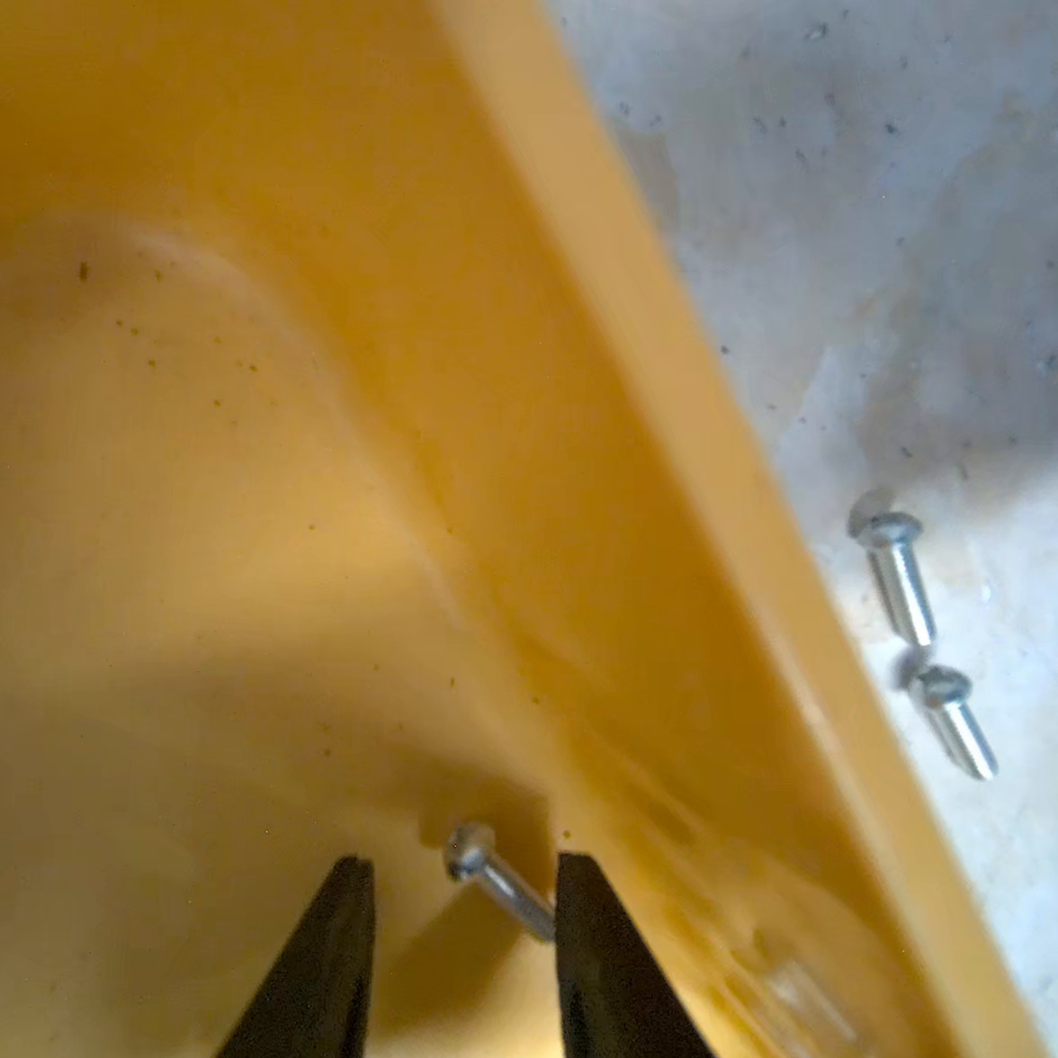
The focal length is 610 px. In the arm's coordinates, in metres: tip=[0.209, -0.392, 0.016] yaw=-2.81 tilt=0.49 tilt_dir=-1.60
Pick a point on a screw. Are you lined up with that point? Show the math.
Screw: at (470, 852)
Spot straight below the gripper: (489, 879)
Error right in the picture ≈ -0.002 m
Error up in the picture ≈ 0.005 m
Picture right, in the arm's axes = (cos(yaw), sin(yaw)) = (cos(-2.81), sin(-2.81)) = (-0.946, -0.326)
Picture up, in the arm's axes = (-sin(yaw), cos(yaw)) = (0.326, -0.946)
Move = error right * picture right + error up * picture up = -0.002 * (-0.946, -0.326) + 0.005 * (0.326, -0.946) = (0.004, -0.004) m
Goal = tip + move = (0.209, -0.392) + (0.004, -0.004) = (0.213, -0.396) m
Distance to move = sqrt(0.004^2 + (-0.004)^2) = 0.006 m
Lined up (within 0.02 m)? 0.006 < 0.02, so yes
